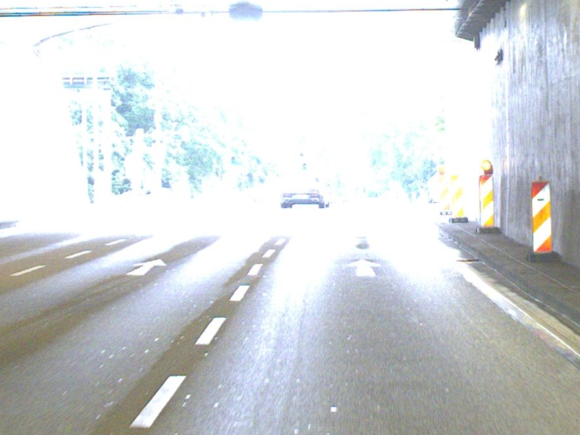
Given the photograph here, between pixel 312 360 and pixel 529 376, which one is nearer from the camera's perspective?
pixel 529 376

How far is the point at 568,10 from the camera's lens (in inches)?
1293

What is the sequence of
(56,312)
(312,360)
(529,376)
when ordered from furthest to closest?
(56,312) → (312,360) → (529,376)

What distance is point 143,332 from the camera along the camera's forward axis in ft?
63.4

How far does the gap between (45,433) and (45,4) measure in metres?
38.7

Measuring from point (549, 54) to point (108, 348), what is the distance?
1975cm

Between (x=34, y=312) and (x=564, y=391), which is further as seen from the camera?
(x=34, y=312)

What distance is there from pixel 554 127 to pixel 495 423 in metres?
24.0

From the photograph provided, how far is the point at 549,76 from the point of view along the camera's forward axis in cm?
3700

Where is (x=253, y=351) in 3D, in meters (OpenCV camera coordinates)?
(-0.29, 1.04, 17.38)

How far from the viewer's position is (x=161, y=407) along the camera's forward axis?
13.6 metres

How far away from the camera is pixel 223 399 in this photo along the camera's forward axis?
14.0 m

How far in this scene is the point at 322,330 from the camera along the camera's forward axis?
19545 mm

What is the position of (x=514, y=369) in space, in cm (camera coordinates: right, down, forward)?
(158, 107, 1569)

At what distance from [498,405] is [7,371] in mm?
4086

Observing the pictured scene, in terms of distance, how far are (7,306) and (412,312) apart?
4444mm

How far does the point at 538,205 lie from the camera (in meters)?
38.9

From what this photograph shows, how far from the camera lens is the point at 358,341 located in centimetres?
1823

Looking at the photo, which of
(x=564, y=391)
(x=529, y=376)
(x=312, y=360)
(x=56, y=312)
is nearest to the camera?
(x=564, y=391)

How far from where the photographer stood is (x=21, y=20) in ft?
182

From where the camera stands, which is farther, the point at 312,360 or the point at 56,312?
the point at 56,312

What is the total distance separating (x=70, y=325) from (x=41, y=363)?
3.36 meters

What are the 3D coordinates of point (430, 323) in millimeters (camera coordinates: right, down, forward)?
(1265, 950, 19984)
